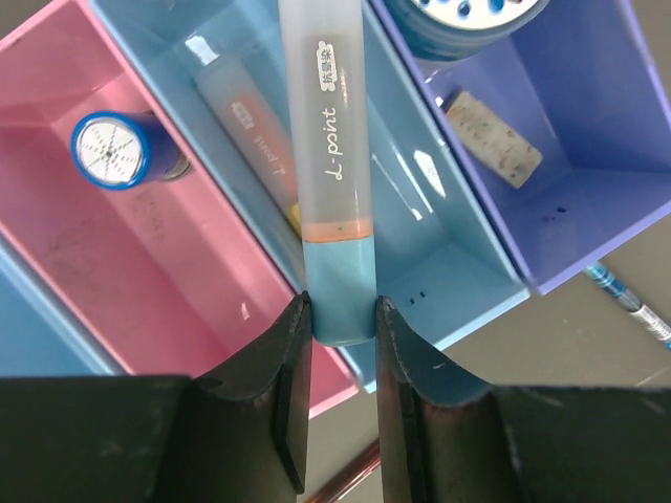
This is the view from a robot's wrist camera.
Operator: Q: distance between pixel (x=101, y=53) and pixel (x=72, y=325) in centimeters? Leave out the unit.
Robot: 10.5
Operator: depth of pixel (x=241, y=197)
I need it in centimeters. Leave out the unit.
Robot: 14.9
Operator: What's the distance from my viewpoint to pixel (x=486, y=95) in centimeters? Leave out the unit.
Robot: 20.3
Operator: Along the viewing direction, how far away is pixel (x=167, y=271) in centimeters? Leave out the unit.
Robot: 21.8
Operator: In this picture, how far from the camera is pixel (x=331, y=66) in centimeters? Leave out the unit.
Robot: 11.3
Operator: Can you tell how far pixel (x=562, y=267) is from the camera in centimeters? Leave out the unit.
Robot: 15.2
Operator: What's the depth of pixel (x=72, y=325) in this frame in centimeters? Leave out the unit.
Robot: 14.8
